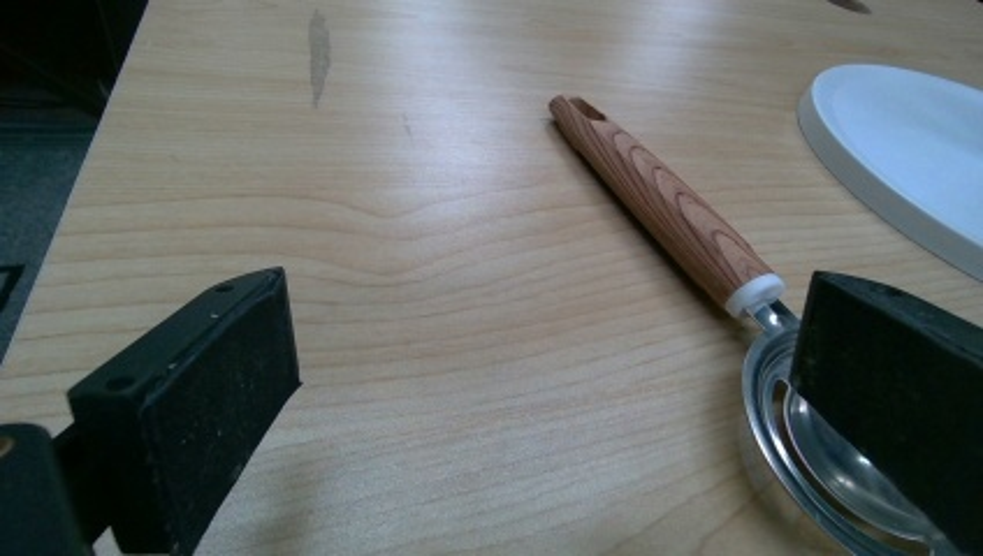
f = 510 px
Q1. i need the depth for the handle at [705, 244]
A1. Roughly 160mm.

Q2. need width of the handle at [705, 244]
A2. Around 19mm across.

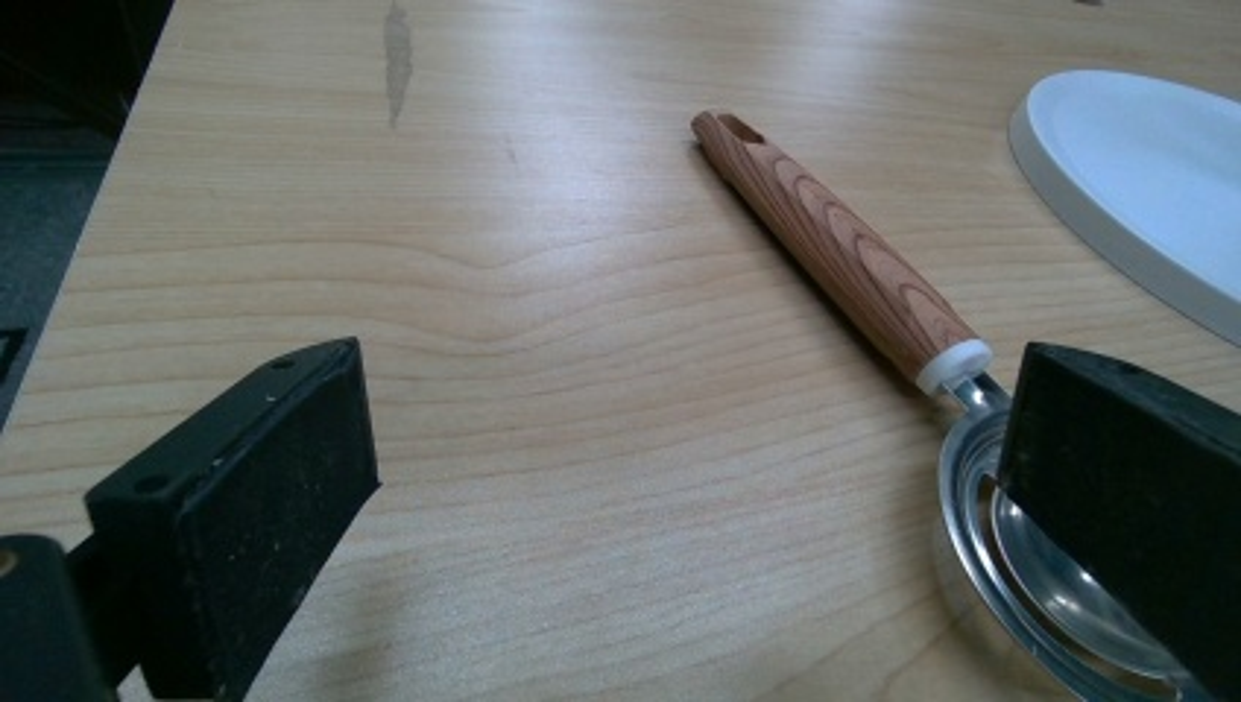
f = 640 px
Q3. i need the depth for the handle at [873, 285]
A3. Roughly 163mm.

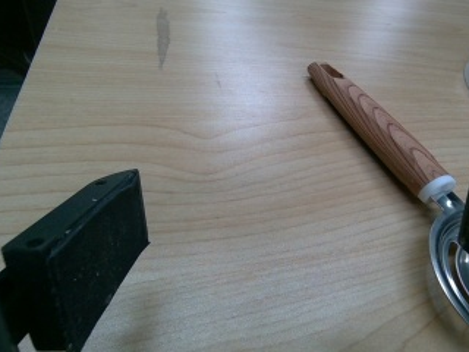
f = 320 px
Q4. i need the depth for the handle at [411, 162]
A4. Roughly 158mm.

